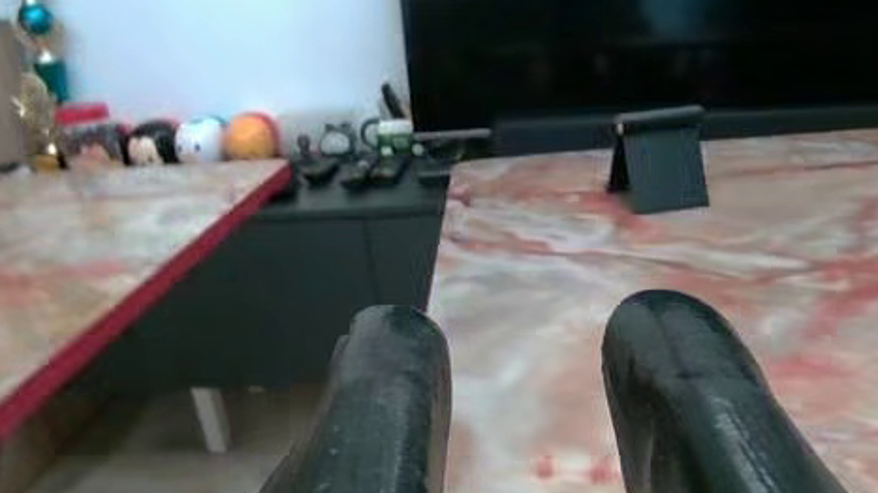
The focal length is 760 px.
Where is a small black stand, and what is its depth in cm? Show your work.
Pixel: (655, 149)
Edge pixels: (652, 111), (659, 211)
Size in pixels = √((659 − 652)² + (211 − 111)²) = 100 px
True size ≈ 8.3 cm
Depth = focal length × true size / size in pixels = 760 × 8.3 / 100 = 63.1 cm
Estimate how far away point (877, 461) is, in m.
0.311
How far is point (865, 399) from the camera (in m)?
0.353
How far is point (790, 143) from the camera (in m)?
0.814
